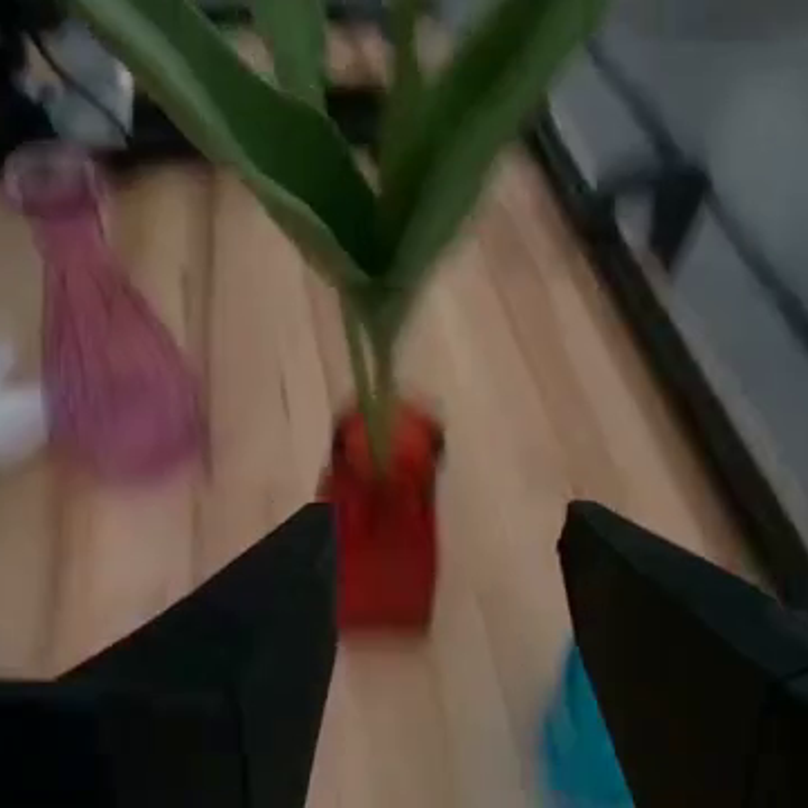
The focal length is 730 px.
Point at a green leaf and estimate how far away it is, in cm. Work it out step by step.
Pixel: (254, 126)
Edge pixels: (206, 154), (273, 88)
Size in the image = sqrt((273 - 206)^2 + (154 - 88)^2) = 94 px
Physical size: about 1.6 cm
Depth = focal length * physical size / size in the image = 730 * 1.6 / 94 = 12.4 cm
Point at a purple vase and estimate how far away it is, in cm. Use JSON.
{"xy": [120, 384], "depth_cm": 30.1}
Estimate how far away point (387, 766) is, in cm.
26.6
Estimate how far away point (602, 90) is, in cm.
227.3
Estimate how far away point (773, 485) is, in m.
0.339
